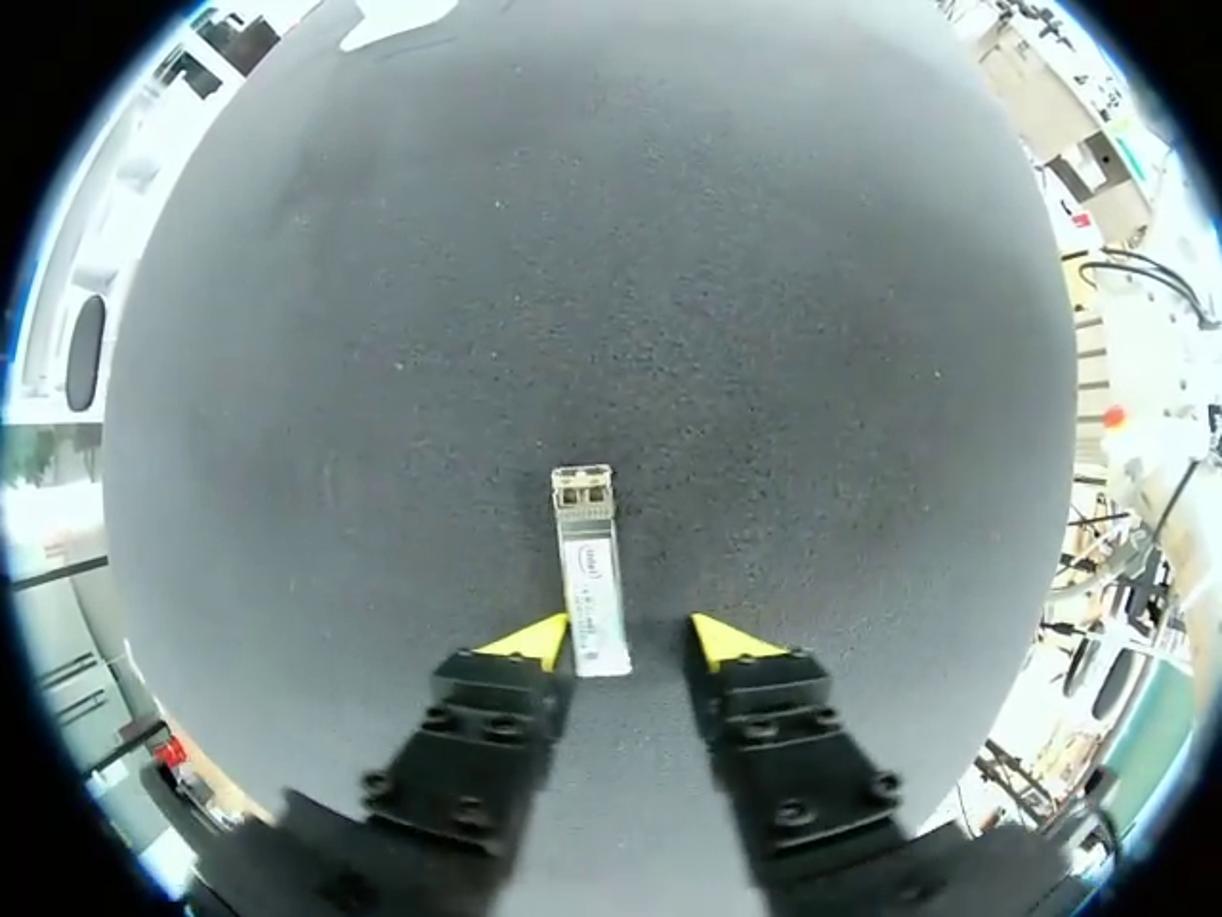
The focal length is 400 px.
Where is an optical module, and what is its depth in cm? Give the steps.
Pixel: (589, 583)
Edges: (562, 574), (619, 568)
Span in pixels = sqrt((619 - 562)**2 + (574 - 568)**2) = 57 px
True span ~ 1.3 cm
Distance from the camera = focal length * true span / span in pixels = 400 * 1.3 / 57 = 9.1 cm
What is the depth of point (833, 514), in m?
0.098
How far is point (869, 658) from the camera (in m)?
0.099
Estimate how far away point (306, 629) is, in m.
0.097
